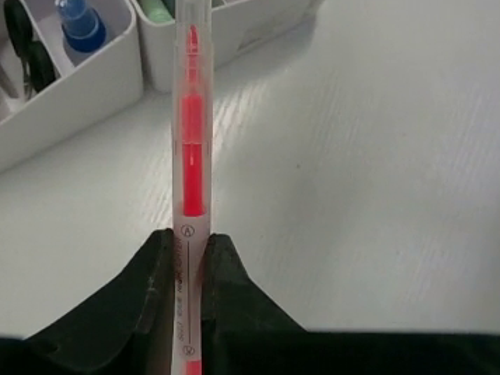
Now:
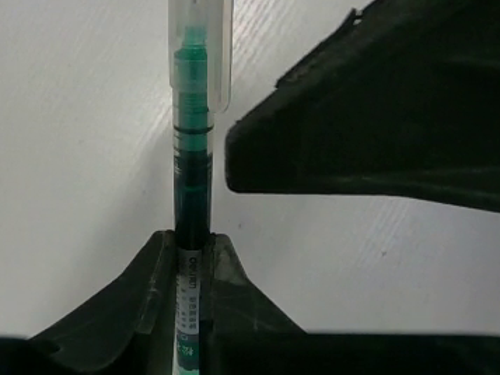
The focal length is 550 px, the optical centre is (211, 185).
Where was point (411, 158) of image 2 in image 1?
moved
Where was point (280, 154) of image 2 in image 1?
moved
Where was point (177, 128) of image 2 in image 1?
moved
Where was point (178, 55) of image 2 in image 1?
moved
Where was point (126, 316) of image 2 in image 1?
on the gripper
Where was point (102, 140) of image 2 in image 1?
hidden
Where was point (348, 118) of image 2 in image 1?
moved
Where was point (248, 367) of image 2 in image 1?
on the gripper
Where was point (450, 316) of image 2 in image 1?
out of view
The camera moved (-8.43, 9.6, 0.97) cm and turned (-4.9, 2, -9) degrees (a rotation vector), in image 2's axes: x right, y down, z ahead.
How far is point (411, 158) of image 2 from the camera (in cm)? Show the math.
Match in image 1: it moved, so can't triangulate
Depth ≈ 8.1 cm
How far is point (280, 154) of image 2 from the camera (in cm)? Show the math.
Match in image 1: it moved, so can't triangulate
Depth ≈ 8.1 cm
